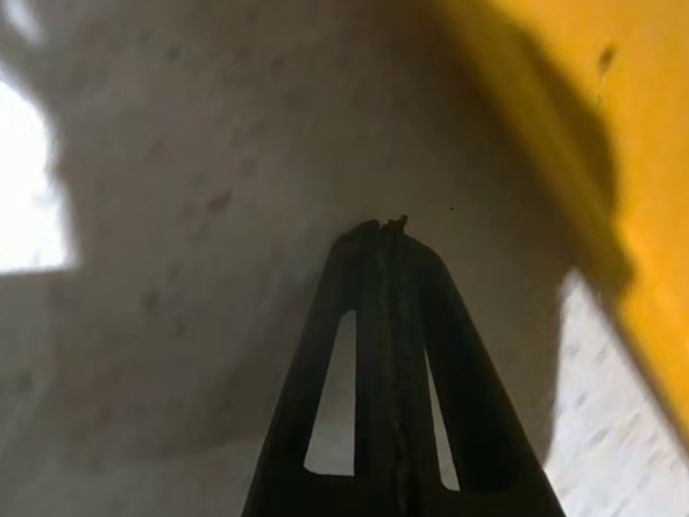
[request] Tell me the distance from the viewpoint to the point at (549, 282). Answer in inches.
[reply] That's 6 inches.
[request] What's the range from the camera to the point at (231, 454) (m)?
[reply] Close to 0.13 metres.
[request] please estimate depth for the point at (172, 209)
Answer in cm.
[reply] About 12 centimetres.
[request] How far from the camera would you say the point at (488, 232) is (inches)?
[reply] Close to 5 inches.
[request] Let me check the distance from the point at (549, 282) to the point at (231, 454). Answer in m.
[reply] About 0.07 metres, straight-line.
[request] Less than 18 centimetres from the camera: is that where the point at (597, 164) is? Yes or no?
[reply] Yes
